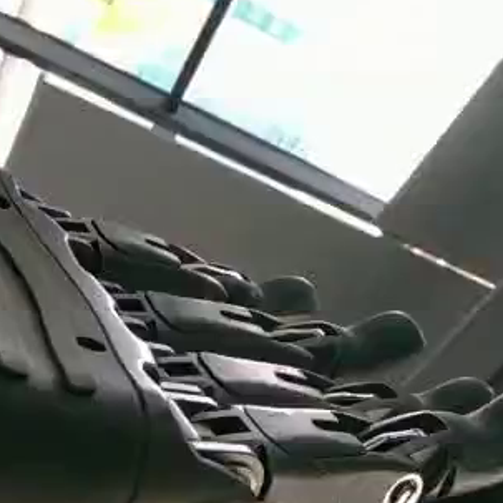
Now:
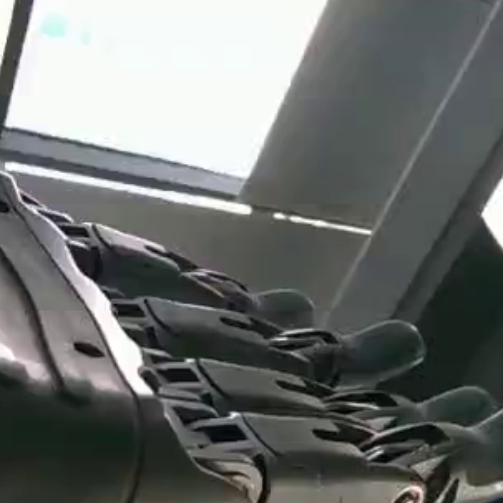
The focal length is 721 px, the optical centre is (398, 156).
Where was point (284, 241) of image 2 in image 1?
[402, 272]
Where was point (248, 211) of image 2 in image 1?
[378, 234]
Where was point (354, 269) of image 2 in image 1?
[467, 320]
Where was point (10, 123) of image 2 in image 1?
[186, 98]
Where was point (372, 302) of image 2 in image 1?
[474, 361]
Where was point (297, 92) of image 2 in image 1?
[456, 133]
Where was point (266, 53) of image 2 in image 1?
[435, 88]
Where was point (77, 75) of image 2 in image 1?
[256, 69]
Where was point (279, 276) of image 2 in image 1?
[391, 305]
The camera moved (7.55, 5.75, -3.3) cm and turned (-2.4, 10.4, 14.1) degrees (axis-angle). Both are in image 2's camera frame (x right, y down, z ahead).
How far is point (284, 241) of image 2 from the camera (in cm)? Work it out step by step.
In image 1: (402, 272)
Lens distortion: small
With the camera's turn undone = (402, 272) rotated by (2.4, -10.4, -14.1) degrees = (296, 254)
Parallax in y = 254 - 241 = 13 px
Pixels from centre = 254 - 156 = 98 px
Depth = (focal length * move down - pixels from centre * move ahead) / parallax = (721 * 5.75 - 98 * (-3.3)) / 13 = (4145.75 - (-323.4)) / 13 = 4469.15 / 13 = 343.8 cm
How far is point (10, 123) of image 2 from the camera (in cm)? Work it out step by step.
In image 1: (186, 98)
Lens distortion: small
With the camera's turn undone = (186, 98) rotated by (2.4, -10.4, -14.1) degrees = (22, 137)
Parallax in y = 137 - 123 = 14 px
Pixels from centre = 137 - 156 = -19 px
Depth = (focal length * move down - pixels from centre * move ahead) / parallax = (721 * 5.75 - (-19) * (-3.3)) / 14 = (4145.75 - 62.7) / 14 = 4083.05 / 14 = 291.6 cm
